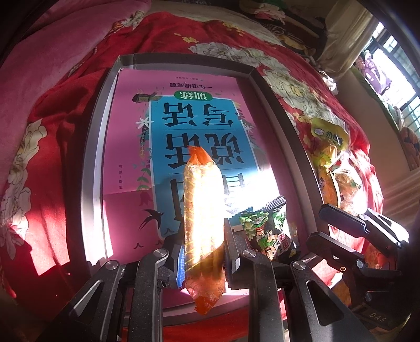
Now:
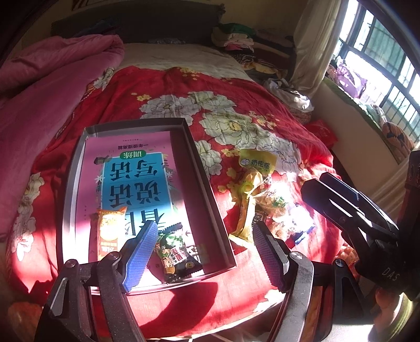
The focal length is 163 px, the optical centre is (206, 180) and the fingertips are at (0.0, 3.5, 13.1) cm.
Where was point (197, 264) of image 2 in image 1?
[298, 251]
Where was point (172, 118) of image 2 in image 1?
[238, 63]
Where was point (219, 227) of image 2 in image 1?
[313, 204]
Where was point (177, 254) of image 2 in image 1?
[284, 241]
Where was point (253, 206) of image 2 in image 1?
[336, 182]
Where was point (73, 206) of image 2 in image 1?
[97, 164]
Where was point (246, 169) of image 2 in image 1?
[320, 139]
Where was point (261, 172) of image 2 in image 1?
[336, 147]
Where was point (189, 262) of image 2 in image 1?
[293, 250]
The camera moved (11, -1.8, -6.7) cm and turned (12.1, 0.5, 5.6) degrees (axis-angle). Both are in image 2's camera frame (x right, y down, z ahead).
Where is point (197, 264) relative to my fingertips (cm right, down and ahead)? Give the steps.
Match in image 1: (298, 251)
Lens distortion: too large to triangulate
Depth ≈ 18.4 cm
Right of the camera ≈ -1.1 cm
Down from the camera ≈ 10.5 cm
From the fingertips = (right, down, depth) - fingertips = (-1.1, 10.5, 18.4) - (0.0, 3.5, 13.1) = (-1.1, 7.0, 5.3) cm
Is that point where the fingertips would close? no
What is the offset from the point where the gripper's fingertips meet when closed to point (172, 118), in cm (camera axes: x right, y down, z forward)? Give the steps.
Match in image 1: (238, 63)
Lens distortion: too large to triangulate
Depth ≈ 31.7 cm
Right of the camera ≈ -7.2 cm
Down from the camera ≈ -12.8 cm
From the fingertips = (right, down, depth) - fingertips = (-7.2, -12.8, 31.7) - (0.0, 3.5, 13.1) = (-7.2, -16.3, 18.6) cm
Is that point where the fingertips would close? no
